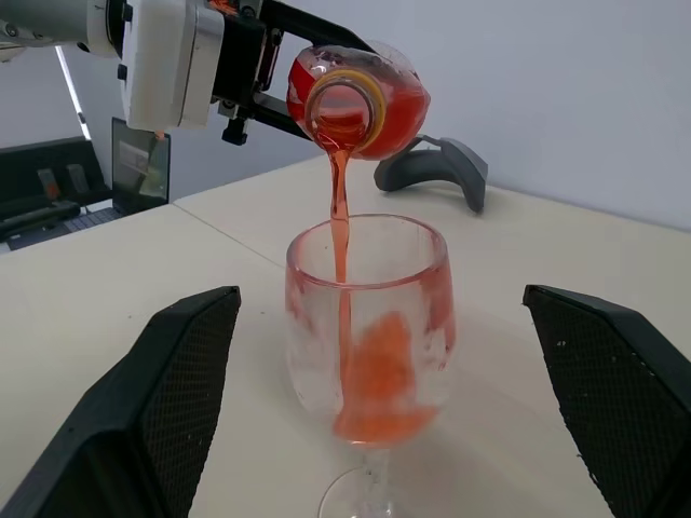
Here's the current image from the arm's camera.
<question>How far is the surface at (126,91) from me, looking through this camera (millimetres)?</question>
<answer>Approx. 170 mm</answer>
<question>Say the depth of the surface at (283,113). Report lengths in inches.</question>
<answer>Approx. 8.7 in</answer>
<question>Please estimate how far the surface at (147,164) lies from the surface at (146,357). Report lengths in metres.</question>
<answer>Approx. 0.939 m</answer>
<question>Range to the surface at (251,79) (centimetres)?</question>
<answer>Approx. 18.8 cm</answer>
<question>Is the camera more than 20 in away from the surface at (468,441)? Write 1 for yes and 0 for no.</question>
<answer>0</answer>
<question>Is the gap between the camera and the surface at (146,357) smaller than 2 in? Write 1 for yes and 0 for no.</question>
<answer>0</answer>
